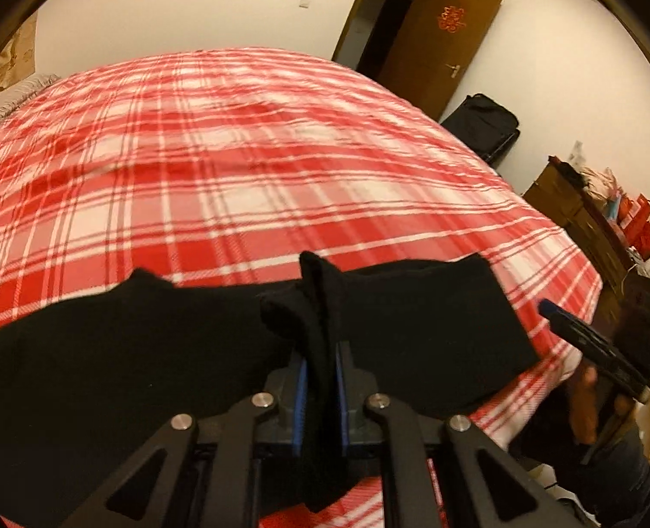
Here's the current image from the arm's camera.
Looking at this photo, what's the depth of the black bag at (480, 122)? Roughly is fine.
Approx. 1731mm.
What's the depth of point (359, 127) in this frame? Roughly is fine.
Approx. 472mm.
Give me the depth of point (271, 264). Roughly is fine.
Approx. 213mm.
